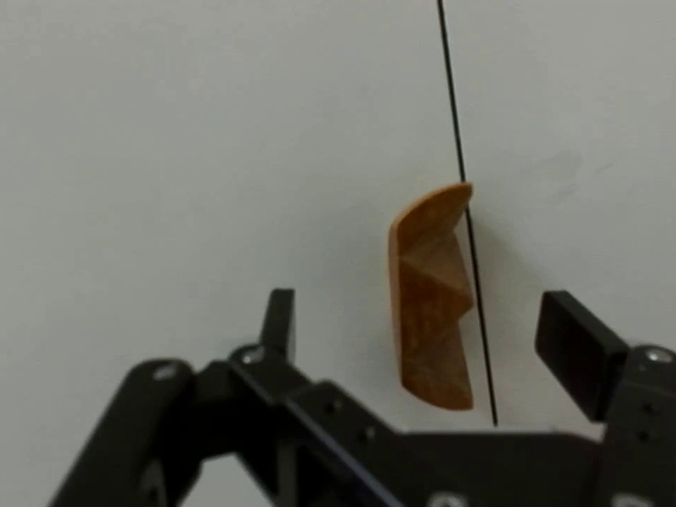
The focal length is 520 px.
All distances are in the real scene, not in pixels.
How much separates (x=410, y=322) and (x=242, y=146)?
0.078 metres

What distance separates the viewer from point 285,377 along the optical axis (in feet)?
0.356

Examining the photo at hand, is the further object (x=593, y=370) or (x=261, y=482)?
(x=593, y=370)

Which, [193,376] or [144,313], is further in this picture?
[144,313]

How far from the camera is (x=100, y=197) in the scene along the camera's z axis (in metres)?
0.173

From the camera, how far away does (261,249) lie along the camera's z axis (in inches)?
7.05

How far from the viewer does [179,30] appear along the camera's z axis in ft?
0.521

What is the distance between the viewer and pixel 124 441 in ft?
0.292

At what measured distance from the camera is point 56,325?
18.6 cm

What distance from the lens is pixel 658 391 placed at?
3.94 inches

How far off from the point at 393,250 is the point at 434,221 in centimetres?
1.5

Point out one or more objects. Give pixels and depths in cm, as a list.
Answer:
- notched brown block [431,303]: 16.0 cm
- white countertop [84,176]: 17.1 cm

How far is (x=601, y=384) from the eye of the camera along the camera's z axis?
0.131 metres

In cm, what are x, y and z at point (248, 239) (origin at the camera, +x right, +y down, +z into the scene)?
(-3.1, -0.5, 17.8)

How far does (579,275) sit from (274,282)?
108 millimetres

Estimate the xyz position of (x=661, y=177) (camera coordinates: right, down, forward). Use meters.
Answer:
(0.107, -0.025, 0.175)

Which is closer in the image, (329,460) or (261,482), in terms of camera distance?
(329,460)

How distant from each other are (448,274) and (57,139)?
134 millimetres
